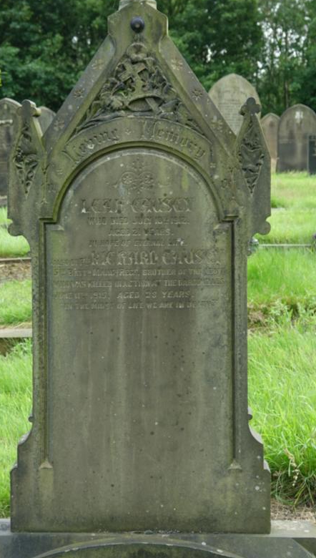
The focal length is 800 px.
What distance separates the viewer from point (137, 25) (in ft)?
10.8

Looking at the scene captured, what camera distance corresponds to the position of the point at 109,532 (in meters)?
3.48

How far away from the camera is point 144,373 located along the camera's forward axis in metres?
3.46

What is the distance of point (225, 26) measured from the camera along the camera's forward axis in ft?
132

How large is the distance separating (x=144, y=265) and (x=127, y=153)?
0.48 m

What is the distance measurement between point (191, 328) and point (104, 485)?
30.9 inches

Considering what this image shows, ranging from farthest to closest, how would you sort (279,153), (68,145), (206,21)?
(206,21) → (279,153) → (68,145)

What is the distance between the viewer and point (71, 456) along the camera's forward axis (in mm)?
3481

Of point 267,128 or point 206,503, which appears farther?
point 267,128

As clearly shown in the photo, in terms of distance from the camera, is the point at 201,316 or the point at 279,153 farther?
the point at 279,153

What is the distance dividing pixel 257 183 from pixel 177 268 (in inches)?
19.4

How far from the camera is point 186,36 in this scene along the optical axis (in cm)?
3823

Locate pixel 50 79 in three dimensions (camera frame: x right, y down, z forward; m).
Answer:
(-4.76, -8.81, 35.44)

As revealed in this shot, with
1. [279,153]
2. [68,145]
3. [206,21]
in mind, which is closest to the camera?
[68,145]

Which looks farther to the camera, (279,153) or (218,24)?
(218,24)

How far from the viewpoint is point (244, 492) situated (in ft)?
11.3

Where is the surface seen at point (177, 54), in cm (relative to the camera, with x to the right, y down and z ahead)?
(8, -94, 336)

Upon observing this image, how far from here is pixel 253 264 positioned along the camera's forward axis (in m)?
8.73

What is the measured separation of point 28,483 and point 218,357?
988mm

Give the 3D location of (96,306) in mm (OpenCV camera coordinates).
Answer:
(-265, 118, 3435)

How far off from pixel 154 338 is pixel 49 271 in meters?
0.54

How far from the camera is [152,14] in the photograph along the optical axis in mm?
3332

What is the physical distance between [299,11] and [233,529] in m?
47.1
